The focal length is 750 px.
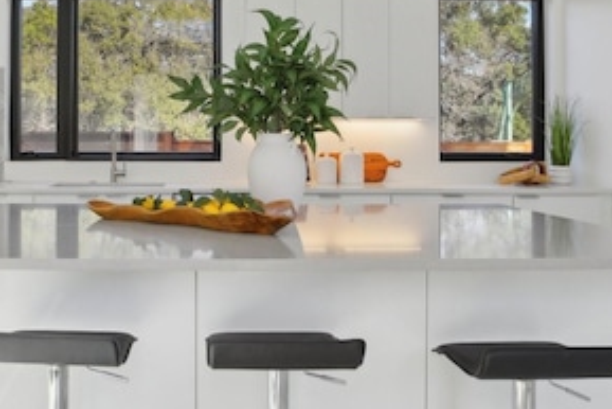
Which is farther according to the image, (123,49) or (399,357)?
(123,49)

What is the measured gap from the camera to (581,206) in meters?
4.81

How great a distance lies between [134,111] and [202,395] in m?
3.15

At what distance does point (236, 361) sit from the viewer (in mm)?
1724

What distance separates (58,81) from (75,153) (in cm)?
51

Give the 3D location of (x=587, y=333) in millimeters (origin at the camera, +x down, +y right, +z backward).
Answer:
(378, 825, -2406)

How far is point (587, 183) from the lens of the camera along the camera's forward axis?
5.15 meters

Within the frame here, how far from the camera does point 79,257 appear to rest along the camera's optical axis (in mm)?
1719

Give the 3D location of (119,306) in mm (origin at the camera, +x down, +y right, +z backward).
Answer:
(301, -553, -2184)

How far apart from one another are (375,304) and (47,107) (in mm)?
3457

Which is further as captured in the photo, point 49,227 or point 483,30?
point 483,30

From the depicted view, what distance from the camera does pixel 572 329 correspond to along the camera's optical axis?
7.86 ft

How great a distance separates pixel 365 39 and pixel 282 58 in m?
2.28

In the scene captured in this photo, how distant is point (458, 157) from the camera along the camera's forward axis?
17.6ft

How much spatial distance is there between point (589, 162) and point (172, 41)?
2.87m

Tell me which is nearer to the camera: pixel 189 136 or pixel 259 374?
pixel 259 374

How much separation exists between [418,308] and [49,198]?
9.27ft

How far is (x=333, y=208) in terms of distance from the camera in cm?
316

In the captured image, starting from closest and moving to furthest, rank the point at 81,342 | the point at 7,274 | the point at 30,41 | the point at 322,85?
the point at 81,342 < the point at 7,274 < the point at 322,85 < the point at 30,41

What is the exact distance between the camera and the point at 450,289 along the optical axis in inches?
91.7

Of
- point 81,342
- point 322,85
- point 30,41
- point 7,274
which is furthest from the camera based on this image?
point 30,41

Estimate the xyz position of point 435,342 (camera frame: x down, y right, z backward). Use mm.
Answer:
(405, 374, -2341)

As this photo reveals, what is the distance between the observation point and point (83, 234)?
85.5 inches
